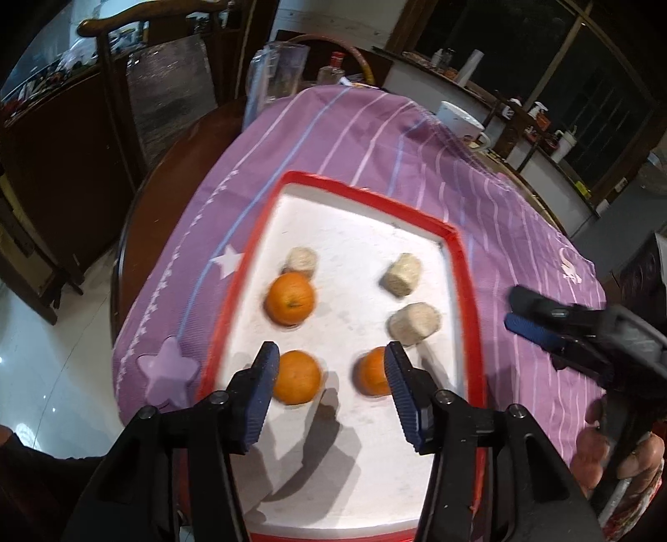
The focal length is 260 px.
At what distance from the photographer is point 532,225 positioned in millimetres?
446

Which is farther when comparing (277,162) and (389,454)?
(277,162)

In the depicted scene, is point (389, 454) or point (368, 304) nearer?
point (389, 454)

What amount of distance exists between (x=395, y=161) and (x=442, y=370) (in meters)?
0.273

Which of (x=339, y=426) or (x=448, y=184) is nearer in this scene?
(x=339, y=426)

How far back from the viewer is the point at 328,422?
157 mm

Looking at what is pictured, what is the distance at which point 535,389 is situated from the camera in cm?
22.3

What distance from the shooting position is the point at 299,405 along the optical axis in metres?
0.159

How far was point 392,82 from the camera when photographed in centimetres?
119.1

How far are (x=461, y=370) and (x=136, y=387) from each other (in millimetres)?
278

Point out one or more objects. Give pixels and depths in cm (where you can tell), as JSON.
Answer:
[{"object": "purple star-shaped mould", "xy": [167, 373], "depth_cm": 15.5}, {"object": "clear jug", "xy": [277, 77]}, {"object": "wooden chair", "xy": [112, 83]}, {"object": "white mug", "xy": [459, 121], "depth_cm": 37.3}]

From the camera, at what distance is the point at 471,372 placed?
19.1 cm

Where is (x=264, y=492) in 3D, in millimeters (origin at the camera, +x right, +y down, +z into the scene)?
(-44, 138, 120)

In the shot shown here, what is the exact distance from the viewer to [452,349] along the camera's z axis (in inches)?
8.53

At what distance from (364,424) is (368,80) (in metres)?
1.691

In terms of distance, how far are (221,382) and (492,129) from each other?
67.60 inches

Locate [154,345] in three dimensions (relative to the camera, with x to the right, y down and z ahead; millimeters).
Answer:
(-140, 51, 163)

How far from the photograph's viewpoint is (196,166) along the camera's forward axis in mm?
284
